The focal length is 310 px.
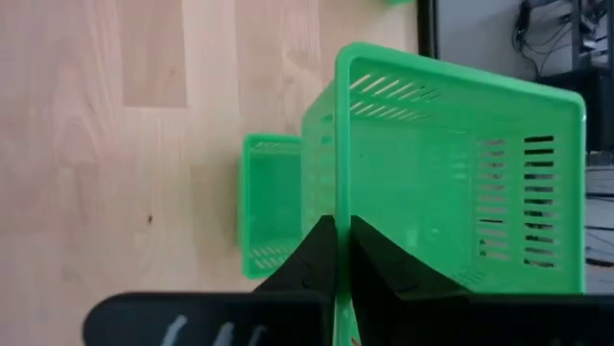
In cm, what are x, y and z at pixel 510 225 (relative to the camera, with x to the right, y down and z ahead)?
(12.2, 3.1, 18.6)

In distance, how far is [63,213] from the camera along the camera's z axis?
0.219 m

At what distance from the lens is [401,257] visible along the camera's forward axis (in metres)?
0.072

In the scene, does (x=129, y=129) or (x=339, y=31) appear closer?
(x=129, y=129)

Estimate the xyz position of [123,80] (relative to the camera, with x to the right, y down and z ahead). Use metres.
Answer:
(-0.144, -0.073, 0.238)

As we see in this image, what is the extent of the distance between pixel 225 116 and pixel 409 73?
0.645ft

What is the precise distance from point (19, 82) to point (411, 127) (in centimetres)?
25.9

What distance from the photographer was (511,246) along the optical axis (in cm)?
18.5

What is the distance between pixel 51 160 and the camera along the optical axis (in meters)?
0.215

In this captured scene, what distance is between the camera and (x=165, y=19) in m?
0.253

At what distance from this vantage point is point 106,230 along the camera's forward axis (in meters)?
0.233

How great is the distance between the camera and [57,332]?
0.717 feet

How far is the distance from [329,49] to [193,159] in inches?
7.46

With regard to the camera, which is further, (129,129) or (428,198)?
(129,129)

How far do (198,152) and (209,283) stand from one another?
11.7cm

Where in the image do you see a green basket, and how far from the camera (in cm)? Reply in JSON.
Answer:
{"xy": [451, 173], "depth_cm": 19.9}

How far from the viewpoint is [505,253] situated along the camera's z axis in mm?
188

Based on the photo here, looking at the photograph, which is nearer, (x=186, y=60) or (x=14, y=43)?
(x=14, y=43)
